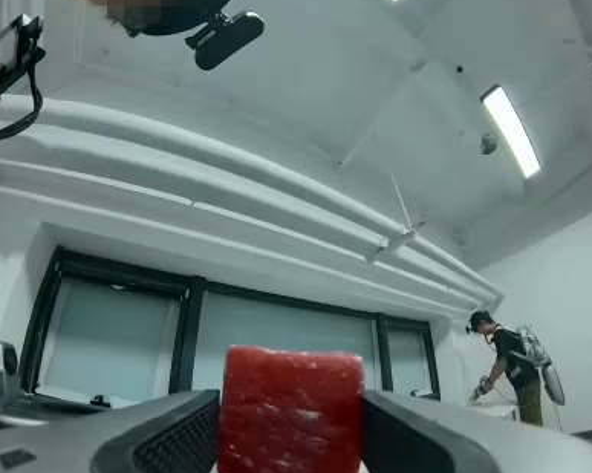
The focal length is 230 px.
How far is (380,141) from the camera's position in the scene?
7.265 feet

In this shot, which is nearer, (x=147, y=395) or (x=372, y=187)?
(x=147, y=395)

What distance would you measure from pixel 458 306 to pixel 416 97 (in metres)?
2.384

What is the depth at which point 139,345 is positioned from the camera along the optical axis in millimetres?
1040

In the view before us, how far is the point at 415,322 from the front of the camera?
224.5 centimetres

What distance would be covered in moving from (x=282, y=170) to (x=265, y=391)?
102.4 cm

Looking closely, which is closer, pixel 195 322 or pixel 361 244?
pixel 195 322

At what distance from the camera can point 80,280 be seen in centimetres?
102.7

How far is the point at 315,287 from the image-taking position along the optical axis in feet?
4.902

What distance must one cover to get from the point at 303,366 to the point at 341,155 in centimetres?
238.1

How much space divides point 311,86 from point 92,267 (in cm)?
199.3

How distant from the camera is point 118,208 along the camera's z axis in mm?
1068

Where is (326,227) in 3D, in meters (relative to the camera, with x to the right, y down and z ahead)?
(0.172, -0.054, 1.311)

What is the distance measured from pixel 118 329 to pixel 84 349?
220mm

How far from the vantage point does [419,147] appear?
2.252m

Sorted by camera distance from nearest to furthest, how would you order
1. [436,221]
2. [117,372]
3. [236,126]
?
[117,372]
[236,126]
[436,221]

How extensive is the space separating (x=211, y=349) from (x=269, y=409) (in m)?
1.385

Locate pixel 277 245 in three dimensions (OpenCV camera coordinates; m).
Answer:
(-0.114, 0.055, 1.454)

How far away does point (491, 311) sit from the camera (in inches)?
97.89

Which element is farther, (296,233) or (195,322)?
(296,233)

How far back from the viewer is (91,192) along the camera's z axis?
0.991m

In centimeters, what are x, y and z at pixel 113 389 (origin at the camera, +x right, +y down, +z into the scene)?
(-96.8, 76.2, 84.7)

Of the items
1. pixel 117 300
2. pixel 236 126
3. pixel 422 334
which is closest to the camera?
pixel 117 300
